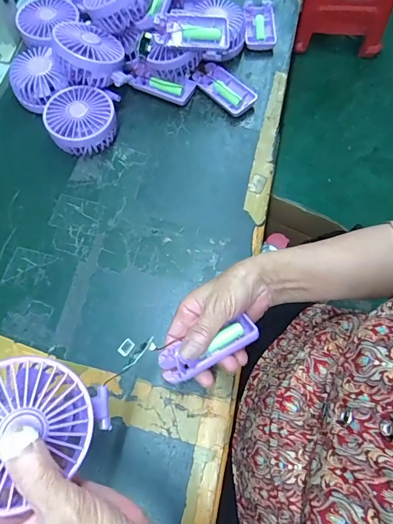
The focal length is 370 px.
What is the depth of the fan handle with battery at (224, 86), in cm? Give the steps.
Opposite edges: (199, 67), (249, 109)
True size: about 9.2 cm
Size in pixels = sqrt((249 - 199)^2 + (109 - 67)^2) = 65 px
Distance from the camera = focal length * true size / size in pixels = 370 * 9.2 / 65 = 52.4 cm
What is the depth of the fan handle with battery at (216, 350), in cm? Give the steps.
Opposite edges: (160, 368), (257, 328)
True size: about 9.7 cm
Size in pixels = sqrt((257 - 160)^2 + (368 - 328)^2) = 105 px
Distance from the camera = focal length * true size / size in pixels = 370 * 9.7 / 105 = 34.2 cm
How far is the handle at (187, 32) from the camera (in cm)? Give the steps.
Opposite edges: (154, 24), (229, 31)
True size: about 9.5 cm
Size in pixels = sqrt((229 - 154)^2 + (31 - 24)^2) = 75 px
Distance from the camera = focal length * true size / size in pixels = 370 * 9.5 / 75 = 46.9 cm
